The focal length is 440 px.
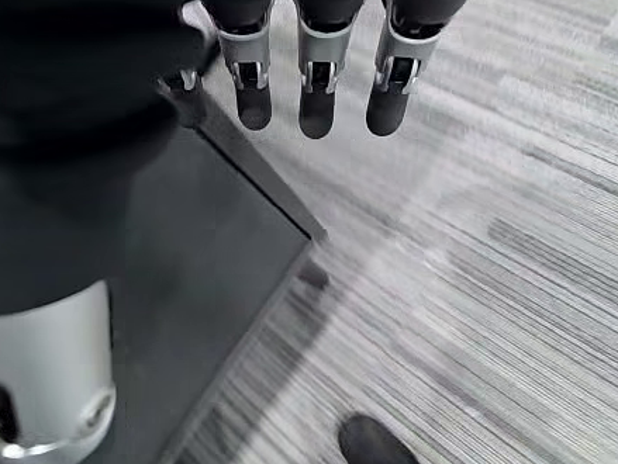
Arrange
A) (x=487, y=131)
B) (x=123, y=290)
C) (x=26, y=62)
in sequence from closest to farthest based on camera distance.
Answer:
(x=26, y=62) < (x=123, y=290) < (x=487, y=131)

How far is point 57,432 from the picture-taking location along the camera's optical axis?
0.078 meters

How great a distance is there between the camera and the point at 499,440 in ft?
1.768

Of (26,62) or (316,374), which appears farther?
(316,374)

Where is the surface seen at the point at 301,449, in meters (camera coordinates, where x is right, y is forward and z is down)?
(-0.010, 0.587, 0.288)

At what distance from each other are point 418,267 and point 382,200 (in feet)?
0.366

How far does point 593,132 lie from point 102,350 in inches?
27.08

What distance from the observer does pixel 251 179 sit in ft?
0.866

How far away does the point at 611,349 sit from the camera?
21.18 inches

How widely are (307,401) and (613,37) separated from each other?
65.4 centimetres

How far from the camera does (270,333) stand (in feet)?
2.097

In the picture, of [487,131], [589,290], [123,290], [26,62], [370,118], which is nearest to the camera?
[26,62]

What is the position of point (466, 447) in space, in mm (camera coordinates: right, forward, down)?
(188, 544, 259)

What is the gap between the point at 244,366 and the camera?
636mm

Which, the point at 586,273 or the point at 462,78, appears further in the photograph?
the point at 462,78

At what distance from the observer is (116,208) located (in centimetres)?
6.4

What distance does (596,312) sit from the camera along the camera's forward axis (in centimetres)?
55.1

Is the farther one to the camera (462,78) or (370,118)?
(462,78)

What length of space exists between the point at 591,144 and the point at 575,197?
0.078m

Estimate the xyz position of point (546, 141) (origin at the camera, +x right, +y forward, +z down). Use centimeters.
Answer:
(32.1, 61.8, -12.3)

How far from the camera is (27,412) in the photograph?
73mm

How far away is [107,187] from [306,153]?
65.5 centimetres

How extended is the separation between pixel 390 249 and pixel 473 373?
187mm
